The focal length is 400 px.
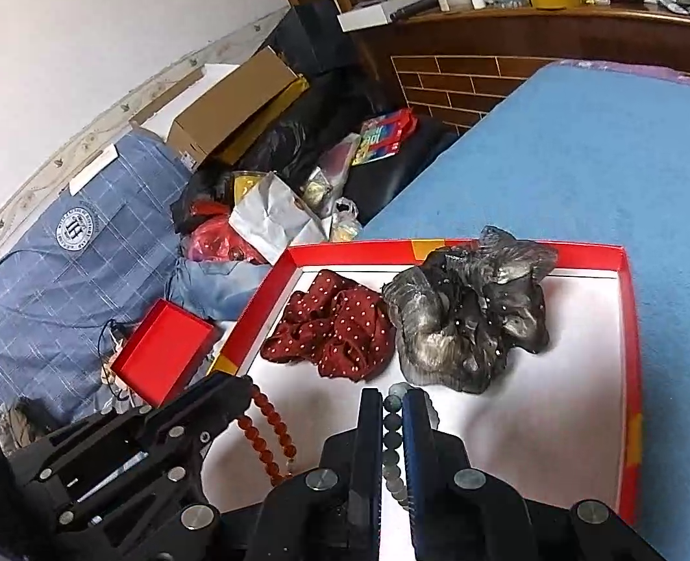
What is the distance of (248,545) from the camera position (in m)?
0.062

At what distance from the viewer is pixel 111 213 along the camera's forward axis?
1026 mm

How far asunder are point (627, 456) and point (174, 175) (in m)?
1.223

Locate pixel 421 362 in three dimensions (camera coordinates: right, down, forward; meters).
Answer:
(0.038, 0.041, 0.196)

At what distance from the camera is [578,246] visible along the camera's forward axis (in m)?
0.221

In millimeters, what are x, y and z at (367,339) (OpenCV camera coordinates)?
(14, 35, 239)

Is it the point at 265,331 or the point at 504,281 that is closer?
the point at 504,281

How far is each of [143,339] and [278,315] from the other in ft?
2.674

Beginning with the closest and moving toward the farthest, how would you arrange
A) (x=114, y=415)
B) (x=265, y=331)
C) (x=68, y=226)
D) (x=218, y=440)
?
(x=114, y=415) < (x=218, y=440) < (x=265, y=331) < (x=68, y=226)

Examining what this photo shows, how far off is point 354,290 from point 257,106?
32.93 inches

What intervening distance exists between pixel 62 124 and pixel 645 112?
1.537m

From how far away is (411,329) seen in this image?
0.204 metres

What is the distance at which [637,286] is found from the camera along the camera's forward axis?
0.218 meters

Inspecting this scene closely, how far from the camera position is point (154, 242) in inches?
42.67

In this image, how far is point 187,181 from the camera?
112.6 centimetres

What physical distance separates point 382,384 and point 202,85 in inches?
50.73

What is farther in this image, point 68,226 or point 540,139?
point 68,226

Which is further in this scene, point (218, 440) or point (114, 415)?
point (218, 440)

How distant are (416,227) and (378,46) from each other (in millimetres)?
965

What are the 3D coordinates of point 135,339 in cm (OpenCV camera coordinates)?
(-56.0, 14.9, 95.3)

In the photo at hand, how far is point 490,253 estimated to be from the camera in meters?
0.210

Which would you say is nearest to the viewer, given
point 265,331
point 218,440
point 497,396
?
point 497,396

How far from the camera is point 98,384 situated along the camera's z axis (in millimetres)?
1025
